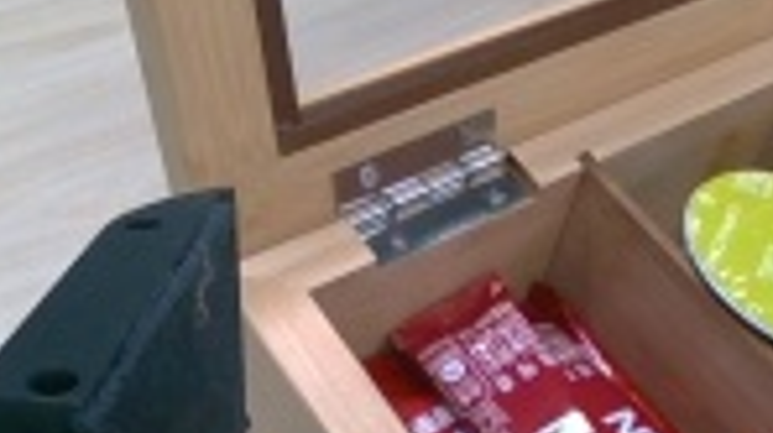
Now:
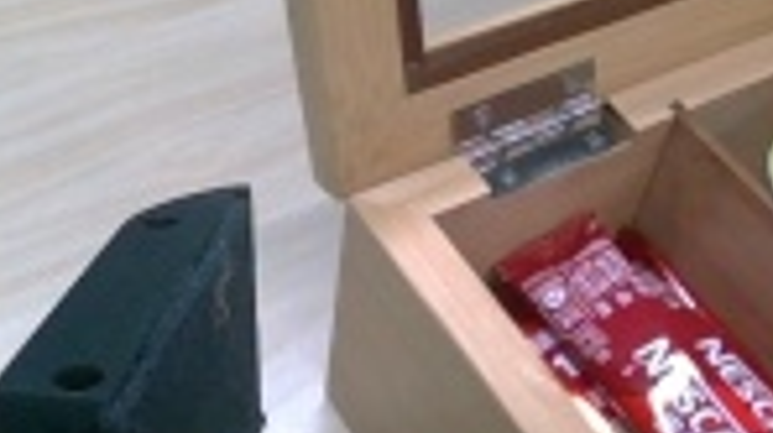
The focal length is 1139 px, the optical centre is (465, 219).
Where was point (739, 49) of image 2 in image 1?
[655, 91]
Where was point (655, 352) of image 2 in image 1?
[560, 430]
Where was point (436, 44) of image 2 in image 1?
[315, 97]
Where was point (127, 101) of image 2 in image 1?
[12, 144]
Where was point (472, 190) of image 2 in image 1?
[354, 259]
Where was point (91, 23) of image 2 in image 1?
out of view
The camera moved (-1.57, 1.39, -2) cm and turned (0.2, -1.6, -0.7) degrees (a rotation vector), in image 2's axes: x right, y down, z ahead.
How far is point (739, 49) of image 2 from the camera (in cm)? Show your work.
Same point in image 1: (655, 91)
Lens distortion: small
With the camera's turn undone = (655, 91) rotated by (-0.2, 1.6, 0.7) degrees = (689, 97)
Disparity in x = 689 - 739 = -50 px
Pixels from centre = 689 - 465 = 224 px
Depth = (focal length * move right - pixels from centre * move ahead) / disparity = (1139 * (-1.57) - 224 * (-2)) / (-50) = (-1788.23 - (-448)) / (-50) = -1340.23 / (-50) = 26.8 cm
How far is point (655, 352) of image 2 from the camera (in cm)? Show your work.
Same point in image 1: (560, 430)
Lens distortion: small
With the camera's turn undone = (560, 430) rotated by (-0.2, 1.6, 0.7) degrees = (590, 436)
Disparity in y = 436 - 352 = 84 px
Pixels from centre = 436 - 219 = 217 px
Depth = (focal length * move down - pixels from centre * move ahead) / disparity = (1139 * 1.39 - 217 * (-2)) / 84 = (1583.21 - (-434)) / 84 = 2017.21 / 84 = 24.0 cm
